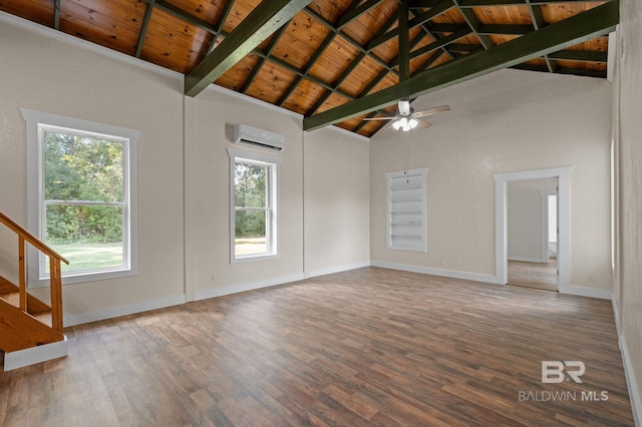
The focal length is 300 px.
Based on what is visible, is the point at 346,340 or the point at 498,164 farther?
the point at 498,164

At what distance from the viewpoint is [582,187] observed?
4.91m

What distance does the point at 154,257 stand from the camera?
4.21m

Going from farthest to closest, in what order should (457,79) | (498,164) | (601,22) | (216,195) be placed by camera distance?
1. (498,164)
2. (216,195)
3. (457,79)
4. (601,22)

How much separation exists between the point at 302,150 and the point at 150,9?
11.1 feet

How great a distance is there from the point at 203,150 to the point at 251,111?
4.12 ft

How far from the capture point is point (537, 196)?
28.7 feet

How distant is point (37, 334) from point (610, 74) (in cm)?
769

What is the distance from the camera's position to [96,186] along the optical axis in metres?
3.83

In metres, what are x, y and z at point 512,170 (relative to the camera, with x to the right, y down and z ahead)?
(3.62, -0.81, 5.61)

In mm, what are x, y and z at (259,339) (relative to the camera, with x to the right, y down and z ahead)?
(-659, 1344, 3160)

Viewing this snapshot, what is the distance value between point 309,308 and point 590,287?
4571 millimetres

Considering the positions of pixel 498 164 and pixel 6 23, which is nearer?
pixel 6 23

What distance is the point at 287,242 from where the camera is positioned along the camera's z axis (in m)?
6.01

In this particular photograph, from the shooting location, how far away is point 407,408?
2014mm

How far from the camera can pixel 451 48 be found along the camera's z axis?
5.68 meters

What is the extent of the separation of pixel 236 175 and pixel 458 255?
4.81 metres

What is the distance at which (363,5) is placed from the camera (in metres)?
4.23

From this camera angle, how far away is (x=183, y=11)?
3.67 metres

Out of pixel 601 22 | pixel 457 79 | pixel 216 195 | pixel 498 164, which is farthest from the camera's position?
pixel 498 164

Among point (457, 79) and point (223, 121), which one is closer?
point (457, 79)

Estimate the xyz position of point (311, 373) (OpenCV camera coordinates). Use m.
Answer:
(-0.08, 1.33, 2.46)

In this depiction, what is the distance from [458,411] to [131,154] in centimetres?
455
